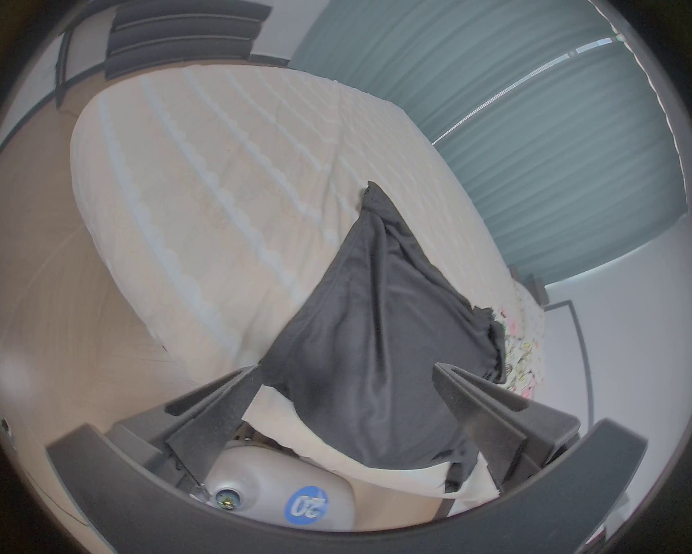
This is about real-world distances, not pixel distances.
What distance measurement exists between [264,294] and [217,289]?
0.04 meters

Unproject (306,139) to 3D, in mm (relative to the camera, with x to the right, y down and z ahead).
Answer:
(-64, -226, 263)

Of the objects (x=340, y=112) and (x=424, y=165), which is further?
(x=424, y=165)

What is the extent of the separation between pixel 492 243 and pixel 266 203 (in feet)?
4.49

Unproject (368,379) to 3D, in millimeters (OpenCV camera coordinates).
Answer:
(25, 110, 184)

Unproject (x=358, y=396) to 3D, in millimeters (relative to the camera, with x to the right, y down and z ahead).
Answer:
(14, 123, 171)

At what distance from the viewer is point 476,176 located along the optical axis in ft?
3.92

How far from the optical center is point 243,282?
151mm

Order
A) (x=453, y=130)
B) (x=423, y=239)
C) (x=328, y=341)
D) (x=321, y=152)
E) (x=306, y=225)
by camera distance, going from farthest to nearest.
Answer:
(x=453, y=130)
(x=423, y=239)
(x=321, y=152)
(x=306, y=225)
(x=328, y=341)

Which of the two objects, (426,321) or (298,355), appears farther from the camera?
(426,321)

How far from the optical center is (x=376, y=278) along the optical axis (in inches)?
9.35

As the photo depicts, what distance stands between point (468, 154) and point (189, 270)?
1750 mm

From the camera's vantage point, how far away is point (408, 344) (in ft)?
0.78

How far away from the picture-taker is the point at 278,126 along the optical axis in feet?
0.78

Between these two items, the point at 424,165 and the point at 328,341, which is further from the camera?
the point at 424,165

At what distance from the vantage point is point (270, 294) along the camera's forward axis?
0.16 metres

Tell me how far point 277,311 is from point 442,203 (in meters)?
0.61

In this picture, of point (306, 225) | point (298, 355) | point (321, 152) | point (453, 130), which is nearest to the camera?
point (298, 355)

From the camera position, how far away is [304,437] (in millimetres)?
141

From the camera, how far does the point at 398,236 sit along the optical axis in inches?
11.21

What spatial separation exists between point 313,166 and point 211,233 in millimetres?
178

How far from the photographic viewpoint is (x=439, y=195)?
0.57m

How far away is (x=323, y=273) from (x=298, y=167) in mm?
156
